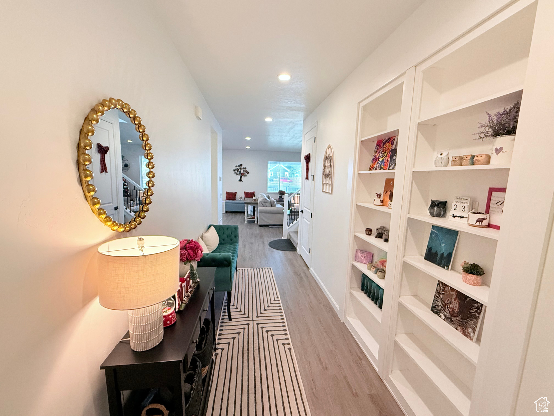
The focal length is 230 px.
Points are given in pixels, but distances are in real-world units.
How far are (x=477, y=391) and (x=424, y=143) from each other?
1.33 meters

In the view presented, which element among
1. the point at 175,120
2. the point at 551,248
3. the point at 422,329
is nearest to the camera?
the point at 551,248

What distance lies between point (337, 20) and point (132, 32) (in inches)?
49.5

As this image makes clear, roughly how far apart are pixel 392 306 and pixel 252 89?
2.63 meters

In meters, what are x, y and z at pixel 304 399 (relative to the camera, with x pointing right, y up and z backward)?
(0.19, -1.32, -1.60)

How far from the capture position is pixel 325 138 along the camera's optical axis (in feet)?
10.2

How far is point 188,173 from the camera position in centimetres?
238

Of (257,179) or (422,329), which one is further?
(257,179)

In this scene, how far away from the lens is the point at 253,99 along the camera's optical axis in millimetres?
3123

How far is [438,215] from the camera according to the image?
4.67 feet

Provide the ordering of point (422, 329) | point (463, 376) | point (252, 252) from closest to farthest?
1. point (463, 376)
2. point (422, 329)
3. point (252, 252)

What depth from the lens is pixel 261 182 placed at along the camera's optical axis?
389 inches

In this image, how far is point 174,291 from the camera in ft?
3.32

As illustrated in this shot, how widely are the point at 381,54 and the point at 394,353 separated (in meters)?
2.26

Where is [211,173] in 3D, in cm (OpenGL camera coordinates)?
(-116, 62, -411)

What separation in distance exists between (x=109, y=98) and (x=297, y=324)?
238cm

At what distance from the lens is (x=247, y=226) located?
694 centimetres

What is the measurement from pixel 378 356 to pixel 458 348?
2.60 feet

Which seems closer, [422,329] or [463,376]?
[463,376]

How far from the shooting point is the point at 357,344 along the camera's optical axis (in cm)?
214

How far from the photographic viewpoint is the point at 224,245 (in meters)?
3.48

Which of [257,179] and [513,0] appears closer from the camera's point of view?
[513,0]

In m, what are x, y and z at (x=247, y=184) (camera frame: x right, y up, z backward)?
(-1.25, 1.00, -9.78)
